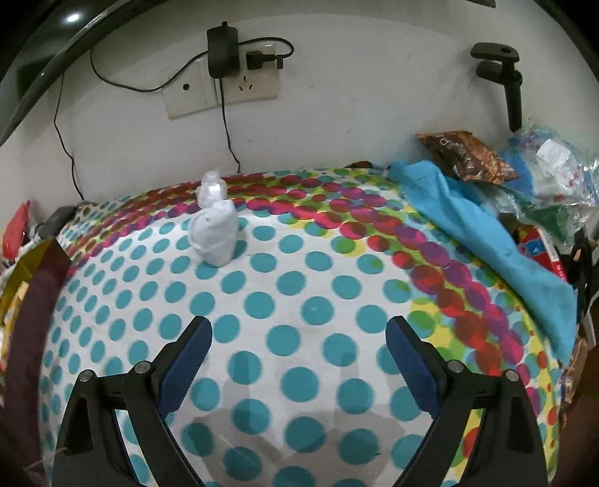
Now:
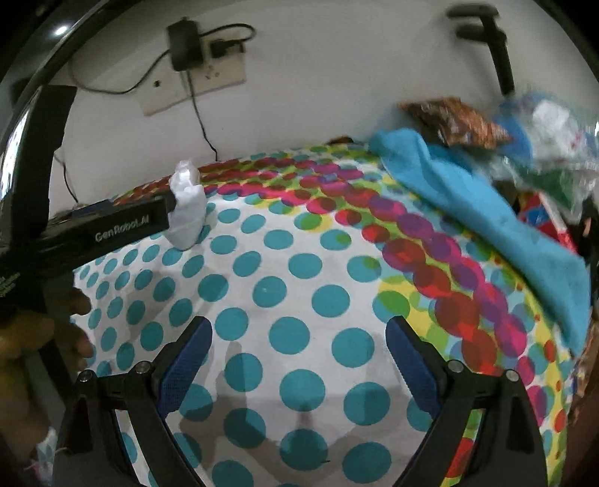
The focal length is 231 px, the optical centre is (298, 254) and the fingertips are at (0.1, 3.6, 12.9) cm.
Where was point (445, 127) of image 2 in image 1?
[461, 163]
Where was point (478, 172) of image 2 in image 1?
[486, 206]
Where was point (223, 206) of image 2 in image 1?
[255, 222]
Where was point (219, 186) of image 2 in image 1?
[247, 201]
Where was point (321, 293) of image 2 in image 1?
[362, 312]
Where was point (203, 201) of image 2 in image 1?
[235, 217]
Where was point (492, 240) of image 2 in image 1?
[497, 269]
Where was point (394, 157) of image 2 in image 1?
[413, 187]
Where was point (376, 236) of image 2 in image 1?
[403, 262]
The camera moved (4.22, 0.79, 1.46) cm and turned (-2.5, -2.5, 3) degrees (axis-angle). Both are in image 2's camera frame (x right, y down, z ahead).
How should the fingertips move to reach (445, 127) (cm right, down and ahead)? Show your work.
In image 1: (461, 163)
Lens distortion: too large to triangulate
Depth by eye ~ 18.6 cm
Right of the camera ~ 16.1 cm
Down from the camera ~ -13.9 cm
Offset = (right, down, depth) - fingertips = (16.1, -13.9, 18.6) - (0.1, 3.6, 12.9) = (16.0, -17.5, 5.7) cm
Between the fingers? no
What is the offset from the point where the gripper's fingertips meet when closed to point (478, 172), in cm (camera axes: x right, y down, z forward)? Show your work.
In image 1: (486, 206)
Lens distortion: too large to triangulate
Depth by eye ~ 18.5 cm
Right of the camera ~ 19.8 cm
Down from the camera ~ -9.0 cm
Offset = (right, down, depth) - fingertips = (19.8, -9.0, 18.5) - (0.1, 3.6, 12.9) = (19.7, -12.6, 5.6) cm
Between the fingers? no
